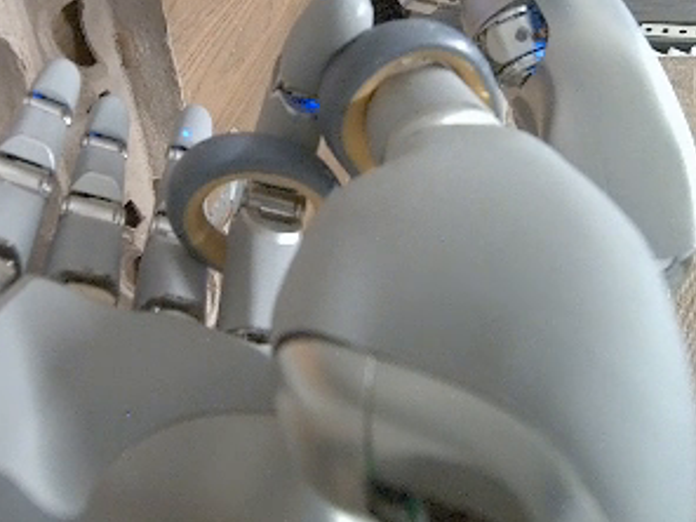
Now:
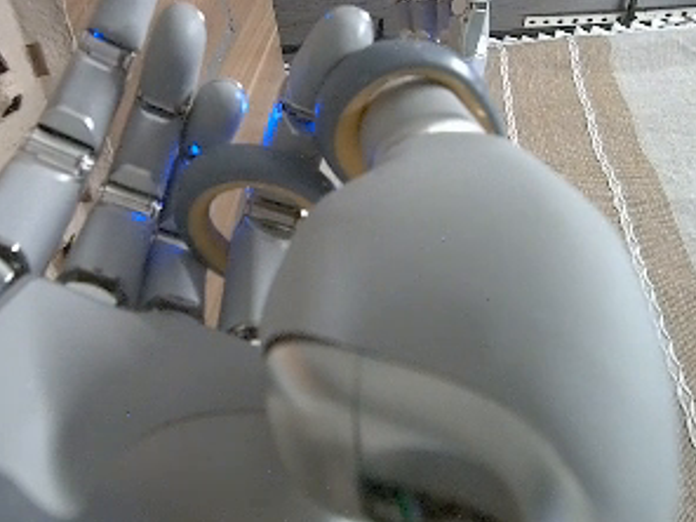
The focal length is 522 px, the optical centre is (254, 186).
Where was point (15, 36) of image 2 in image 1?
[106, 24]
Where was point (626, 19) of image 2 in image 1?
out of view
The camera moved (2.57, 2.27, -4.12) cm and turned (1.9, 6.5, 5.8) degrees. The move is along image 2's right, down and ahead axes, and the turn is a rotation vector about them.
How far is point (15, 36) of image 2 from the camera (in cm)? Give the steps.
Same point in image 1: (106, 24)
Lens distortion: small, but non-square pixels can throw off triangulation
Estimated depth ≈ 34.7 cm
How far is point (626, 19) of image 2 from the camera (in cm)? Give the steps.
Same point in image 1: out of view, so can't triangulate
Estimated depth ≈ 190.0 cm
